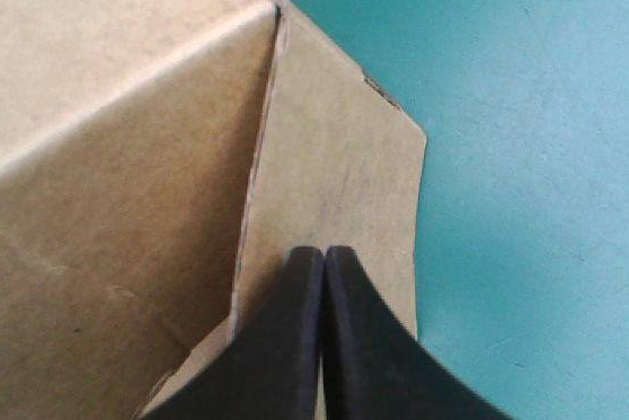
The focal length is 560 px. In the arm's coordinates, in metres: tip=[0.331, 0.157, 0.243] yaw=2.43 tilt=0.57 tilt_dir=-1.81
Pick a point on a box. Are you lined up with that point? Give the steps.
Box: at (131, 89)
Spot straight below the gripper: (406, 252)
Gap right in the picture ≈ -0.021 m
Gap up in the picture ≈ 0.035 m
Picture right, in the arm's axes = (cos(yaw), sin(yaw)) = (cos(2.43), sin(2.43)) = (-0.757, 0.653)
Picture up, in the arm's axes = (-sin(yaw), cos(yaw)) = (-0.653, -0.757)
Move = gap right * picture right + gap up * picture up = -0.021 * (-0.757, 0.653) + 0.035 * (-0.653, -0.757) = (-0.007, -0.040) m
Goal = tip + move = (0.331, 0.157) + (-0.007, -0.040) = (0.324, 0.117) m
Length of the move = sqrt((-0.007)^2 + (-0.040)^2) = 0.041 m
Lined up (within 0.02 m)? 0.041 >= 0.02, so no
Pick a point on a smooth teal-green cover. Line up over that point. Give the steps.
Smooth teal-green cover: at (514, 18)
Spot straight below the gripper: (406, 252)
Gap right in the picture ≈ 0.052 m
Gap up in the picture ≈ 0.114 m
Picture right, in the arm's axes = (cos(yaw), sin(yaw)) = (cos(2.43), sin(2.43)) = (-0.757, 0.653)
Picture up, in the arm's axes = (-sin(yaw), cos(yaw)) = (-0.653, -0.757)
Move = gap right * picture right + gap up * picture up = 0.052 * (-0.757, 0.653) + 0.114 * (-0.653, -0.757) = (-0.114, -0.052) m
Goal = tip + move = (0.331, 0.157) + (-0.114, -0.052) = (0.217, 0.105) m
Length of the move = sqrt((-0.114)^2 + (-0.052)^2) = 0.125 m
Lined up before moving (within 0.02 m)? 0.125 >= 0.02, so no
